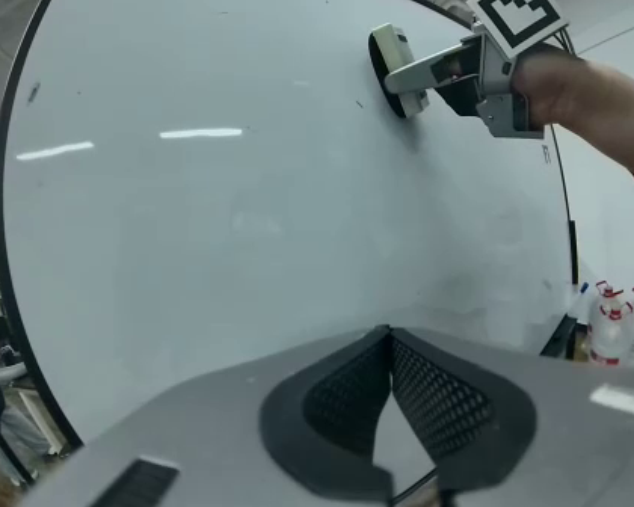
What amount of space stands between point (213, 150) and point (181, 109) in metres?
0.05

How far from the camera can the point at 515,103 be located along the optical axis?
13.4 centimetres

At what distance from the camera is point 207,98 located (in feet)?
0.63

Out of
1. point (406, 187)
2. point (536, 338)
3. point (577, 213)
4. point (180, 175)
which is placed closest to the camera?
point (180, 175)

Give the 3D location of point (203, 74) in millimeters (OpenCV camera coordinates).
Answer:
(-126, -169, 187)

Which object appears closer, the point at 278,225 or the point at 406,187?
the point at 278,225

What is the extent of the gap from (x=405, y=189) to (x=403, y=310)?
6.08 inches

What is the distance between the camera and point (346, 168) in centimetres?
23.7

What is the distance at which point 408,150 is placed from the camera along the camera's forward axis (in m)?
0.26

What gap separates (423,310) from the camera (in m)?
0.28

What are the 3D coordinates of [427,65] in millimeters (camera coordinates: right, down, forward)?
(98, -183, 156)

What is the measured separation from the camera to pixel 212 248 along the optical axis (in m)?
0.21

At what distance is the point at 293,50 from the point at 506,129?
0.845 feet

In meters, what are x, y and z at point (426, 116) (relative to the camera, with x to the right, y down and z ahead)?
(0.150, -0.198, 0.264)

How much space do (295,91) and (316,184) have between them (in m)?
0.11

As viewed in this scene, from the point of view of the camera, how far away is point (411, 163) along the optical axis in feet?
0.85

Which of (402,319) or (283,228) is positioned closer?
(283,228)

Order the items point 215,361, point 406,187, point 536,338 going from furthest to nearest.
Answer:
point 536,338 > point 406,187 > point 215,361

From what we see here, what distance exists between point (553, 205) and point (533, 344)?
0.41 metres

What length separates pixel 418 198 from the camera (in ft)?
0.88

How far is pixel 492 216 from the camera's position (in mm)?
319

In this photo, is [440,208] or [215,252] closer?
[215,252]

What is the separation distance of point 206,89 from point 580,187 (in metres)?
2.03
